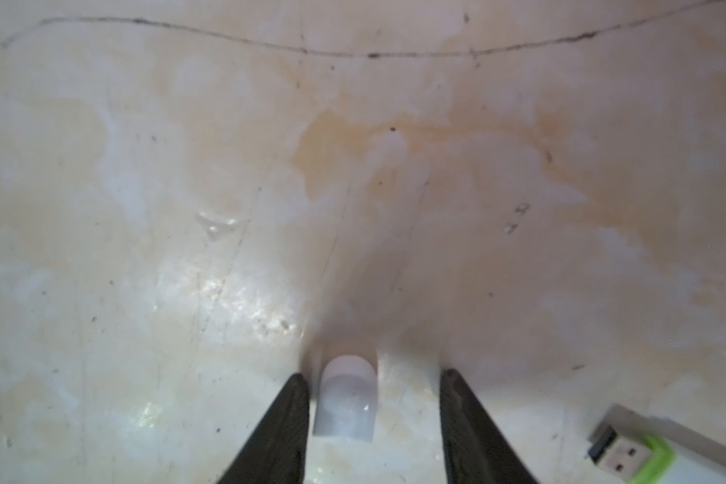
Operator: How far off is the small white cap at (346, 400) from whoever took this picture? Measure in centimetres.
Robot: About 8.7 centimetres
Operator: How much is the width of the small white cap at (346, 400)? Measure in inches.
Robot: About 0.6 inches
